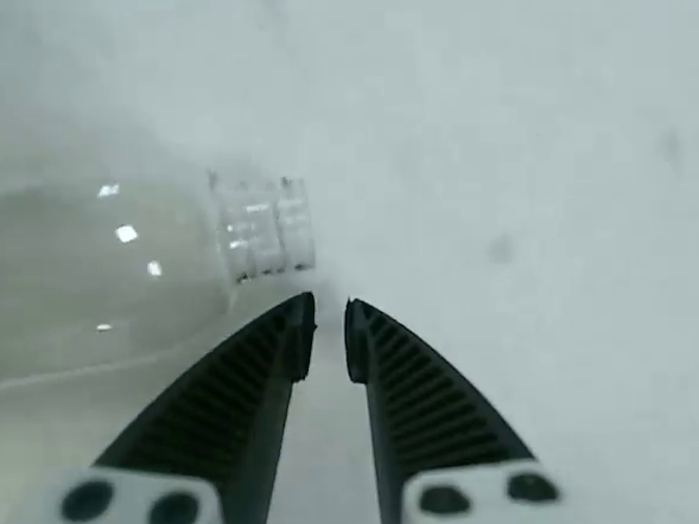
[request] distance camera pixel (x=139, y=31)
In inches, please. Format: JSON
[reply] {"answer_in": 5.2}
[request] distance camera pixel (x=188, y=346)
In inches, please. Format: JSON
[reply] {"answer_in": 6.0}
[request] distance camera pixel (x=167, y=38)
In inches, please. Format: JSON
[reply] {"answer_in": 5.2}
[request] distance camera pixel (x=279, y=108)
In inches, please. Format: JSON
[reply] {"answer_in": 5.5}
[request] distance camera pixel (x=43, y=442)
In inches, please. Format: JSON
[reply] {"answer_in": 6.2}
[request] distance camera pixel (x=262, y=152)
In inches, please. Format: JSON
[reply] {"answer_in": 5.6}
